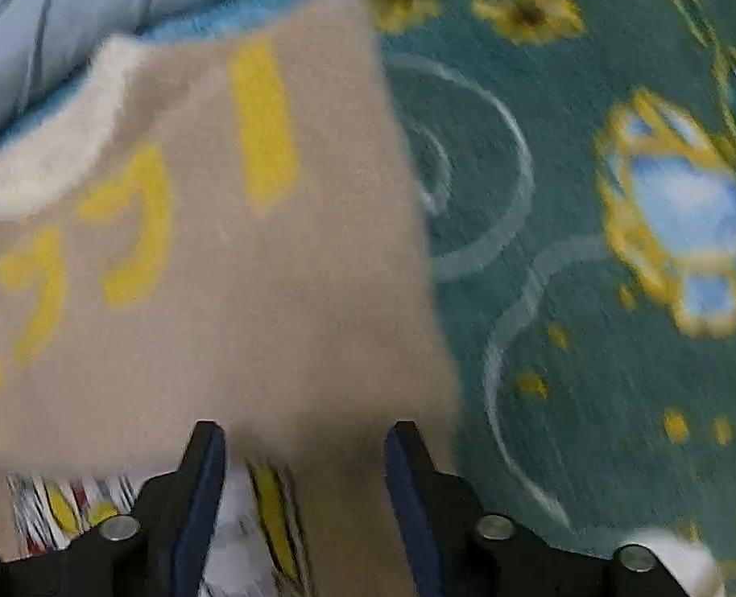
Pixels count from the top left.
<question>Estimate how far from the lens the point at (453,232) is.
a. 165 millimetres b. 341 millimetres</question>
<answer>a</answer>
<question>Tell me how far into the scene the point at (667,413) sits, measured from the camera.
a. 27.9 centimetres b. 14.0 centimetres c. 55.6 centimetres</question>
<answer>b</answer>
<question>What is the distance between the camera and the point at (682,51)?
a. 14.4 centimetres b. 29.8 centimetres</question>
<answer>a</answer>
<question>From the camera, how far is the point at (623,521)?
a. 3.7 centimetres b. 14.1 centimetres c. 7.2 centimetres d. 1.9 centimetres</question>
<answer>b</answer>
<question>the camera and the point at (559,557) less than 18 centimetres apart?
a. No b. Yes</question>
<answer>b</answer>
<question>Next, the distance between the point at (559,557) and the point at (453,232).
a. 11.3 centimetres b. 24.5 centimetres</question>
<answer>a</answer>
